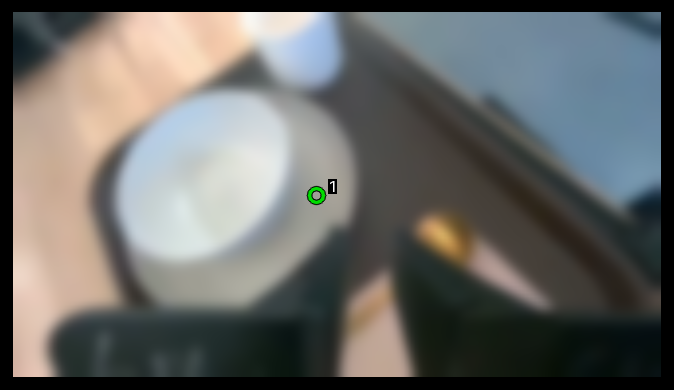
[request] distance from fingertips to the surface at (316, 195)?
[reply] 8.1 inches.
